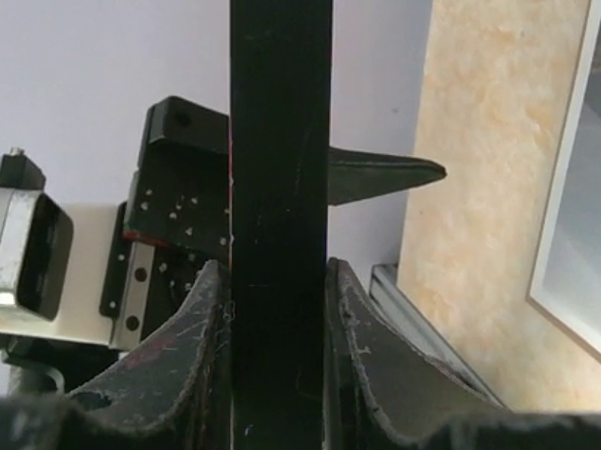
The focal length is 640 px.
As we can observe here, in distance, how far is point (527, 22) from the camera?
0.524 m

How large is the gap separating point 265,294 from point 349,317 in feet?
0.077

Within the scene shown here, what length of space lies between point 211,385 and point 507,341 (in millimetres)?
557

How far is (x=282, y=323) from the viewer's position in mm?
126

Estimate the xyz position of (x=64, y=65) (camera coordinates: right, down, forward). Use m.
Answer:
(-0.241, -0.163, 0.642)

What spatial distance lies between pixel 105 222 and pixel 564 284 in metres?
0.378

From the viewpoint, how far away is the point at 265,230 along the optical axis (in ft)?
0.399

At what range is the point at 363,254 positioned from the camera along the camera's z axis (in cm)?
84.9

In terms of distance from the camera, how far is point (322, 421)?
0.130 meters

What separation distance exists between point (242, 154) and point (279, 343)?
0.038 m

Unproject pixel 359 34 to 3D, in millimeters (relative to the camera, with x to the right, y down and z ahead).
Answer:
(68, -219, 720)

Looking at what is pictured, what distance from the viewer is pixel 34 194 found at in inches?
8.99

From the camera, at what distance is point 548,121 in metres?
0.511

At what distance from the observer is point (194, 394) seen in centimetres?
7.5

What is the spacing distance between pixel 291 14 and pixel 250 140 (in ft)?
0.079

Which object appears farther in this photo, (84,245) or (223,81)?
(223,81)

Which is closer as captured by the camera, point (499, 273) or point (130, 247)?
point (130, 247)

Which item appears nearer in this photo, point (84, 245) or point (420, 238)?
point (84, 245)

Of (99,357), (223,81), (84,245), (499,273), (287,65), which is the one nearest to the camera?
(287,65)

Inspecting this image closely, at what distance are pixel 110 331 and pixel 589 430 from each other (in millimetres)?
250

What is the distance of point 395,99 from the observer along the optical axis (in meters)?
0.766

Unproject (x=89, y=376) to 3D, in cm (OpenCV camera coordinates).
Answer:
(-11.2, 8.0, 34.5)

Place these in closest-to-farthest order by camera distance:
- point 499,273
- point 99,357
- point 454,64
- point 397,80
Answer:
point 99,357 → point 499,273 → point 454,64 → point 397,80
